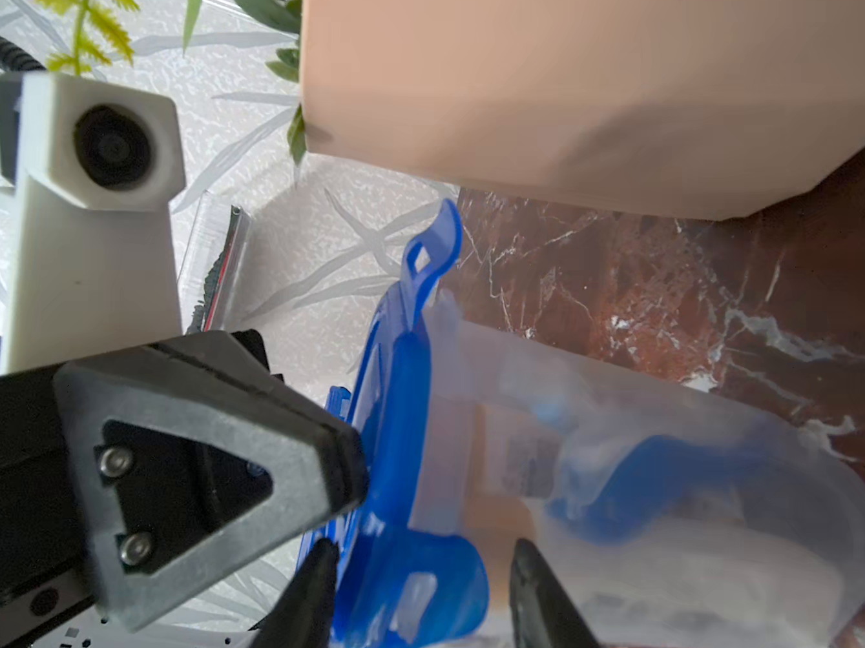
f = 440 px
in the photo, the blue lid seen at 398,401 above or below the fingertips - above
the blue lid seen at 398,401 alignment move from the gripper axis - 1 centimeter to the left, 3 centimeters up
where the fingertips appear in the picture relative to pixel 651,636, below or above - above
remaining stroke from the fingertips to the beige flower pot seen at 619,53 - 7 centimeters
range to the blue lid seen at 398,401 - 9 centimeters
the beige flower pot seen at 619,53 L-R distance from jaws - 5 centimeters to the right
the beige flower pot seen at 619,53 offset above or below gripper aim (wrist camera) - 9 centimeters up
